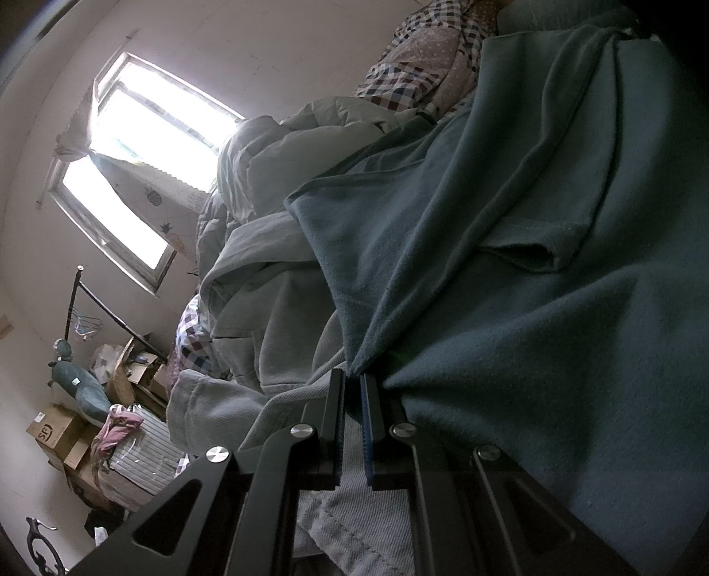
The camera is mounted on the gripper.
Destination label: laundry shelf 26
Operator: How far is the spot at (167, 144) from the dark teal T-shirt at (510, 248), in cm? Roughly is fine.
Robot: 153
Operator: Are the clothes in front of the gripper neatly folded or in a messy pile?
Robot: In a messy pile
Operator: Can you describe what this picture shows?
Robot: A dark two-fingered gripper reaches toward a heap of grey and teal clothes or fabric in a room with a bright window, cardboard boxes and other household clutter.
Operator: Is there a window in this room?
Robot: Yes, there is.
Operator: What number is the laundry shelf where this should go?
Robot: It should go on laundry shelf 26.
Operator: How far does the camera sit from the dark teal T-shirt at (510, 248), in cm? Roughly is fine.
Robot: 9
